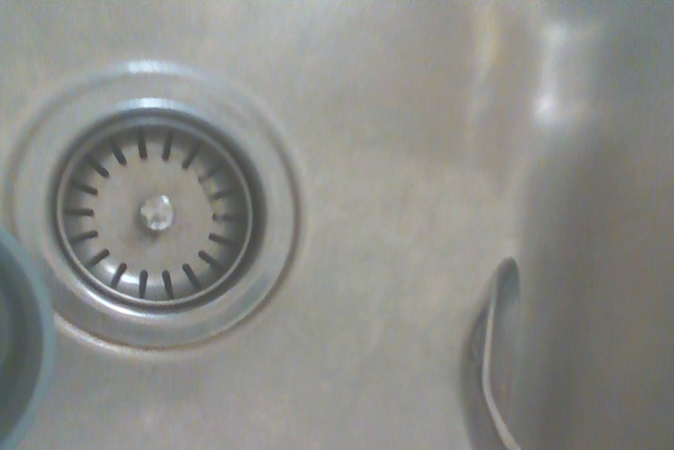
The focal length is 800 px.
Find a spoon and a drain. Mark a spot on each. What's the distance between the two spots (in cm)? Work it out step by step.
Spoon: pixel (505, 304), depth ≈ 36.3 cm
Drain: pixel (154, 212), depth ≈ 33.7 cm
Gap across the image ≈ 15.6 cm
Depth gap = 36.3 - 33.7 = 2.6 cm
Total distance = sqrt(gap across the image^2 + depth gap^2) = sqrt(15.6^2 + 2.6^2) = 15.8 cm
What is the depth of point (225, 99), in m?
0.335
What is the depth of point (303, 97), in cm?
34.6
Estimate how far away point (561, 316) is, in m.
0.346
